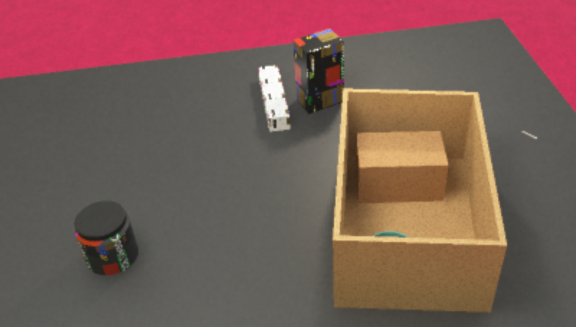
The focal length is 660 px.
For this image, is the jar located at (x=105, y=238) less than 2 feet away from the camera? Return a boolean. false
Depth of the box located at (x=318, y=69) from the viewer? Round it. Say it as you would aloud. five feet
Looking at this photo, what's the depth of the spot at (x=426, y=126)? Round it. Say it as you would aloud. four feet
I'd like to know the distance between the jar located at (x=105, y=238) and the box located at (x=318, y=69). Round it. Say it as you would aloud. two feet
Judge whether the spot at (x=375, y=146) lies more than 10 feet away from the camera. Return a boolean. false
How far are the spot at (x=428, y=213) and the spot at (x=369, y=251) from each other? Round it. Say it as you would aloud. one foot
Based on this photo, what's the distance between the spot at (x=229, y=58) and the spot at (x=426, y=126)? Round it. Say it as you would aloud. two feet
Which one is farther, camera-wise: the spot at (x=362, y=300) or the spot at (x=229, y=58)? the spot at (x=229, y=58)
